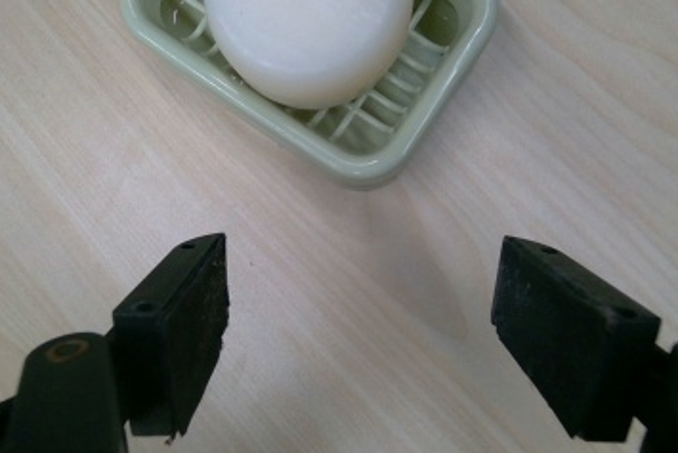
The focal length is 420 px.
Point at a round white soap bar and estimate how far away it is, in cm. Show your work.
Location: (308, 44)
Edges: (222, 54), (398, 54)
Apparent size = 398 − 222 = 176 px
Actual size ≈ 5.4 cm
Depth = focal length × actual size ÷ apparent size = 420 × 5.4 ÷ 176 = 12.9 cm
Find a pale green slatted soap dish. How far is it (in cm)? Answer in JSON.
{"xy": [363, 151], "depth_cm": 15.5}
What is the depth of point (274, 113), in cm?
14.1
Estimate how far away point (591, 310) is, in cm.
6.9
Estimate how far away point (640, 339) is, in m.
0.065
